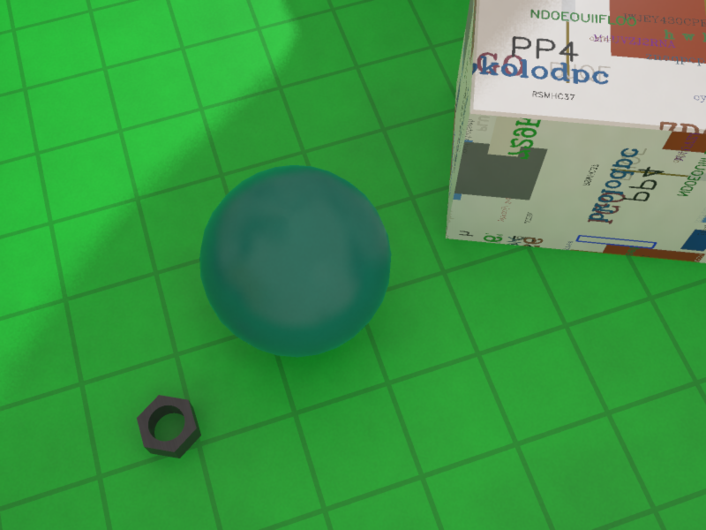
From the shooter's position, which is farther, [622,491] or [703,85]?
[622,491]

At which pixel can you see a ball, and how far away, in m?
(295, 261), 0.217 m

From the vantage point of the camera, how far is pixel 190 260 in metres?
0.278

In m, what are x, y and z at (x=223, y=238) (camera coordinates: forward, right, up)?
(0.225, -0.035, 0.007)

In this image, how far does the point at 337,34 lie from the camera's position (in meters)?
0.321

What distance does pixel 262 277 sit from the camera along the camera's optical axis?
0.218 meters

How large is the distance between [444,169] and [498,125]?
0.073 meters

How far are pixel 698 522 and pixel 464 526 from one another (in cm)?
6.8

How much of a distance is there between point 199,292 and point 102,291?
0.032 metres

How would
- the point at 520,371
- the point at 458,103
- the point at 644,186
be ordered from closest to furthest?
the point at 644,186 → the point at 520,371 → the point at 458,103

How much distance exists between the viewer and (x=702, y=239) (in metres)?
0.261

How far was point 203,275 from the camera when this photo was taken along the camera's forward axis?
0.235 metres

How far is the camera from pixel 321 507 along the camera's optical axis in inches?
9.51

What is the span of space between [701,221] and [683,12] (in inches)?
2.46

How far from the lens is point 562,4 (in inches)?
9.14

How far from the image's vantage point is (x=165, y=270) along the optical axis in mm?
276

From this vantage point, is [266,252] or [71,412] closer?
[266,252]

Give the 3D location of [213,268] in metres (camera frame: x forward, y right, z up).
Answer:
(0.227, -0.039, -0.001)
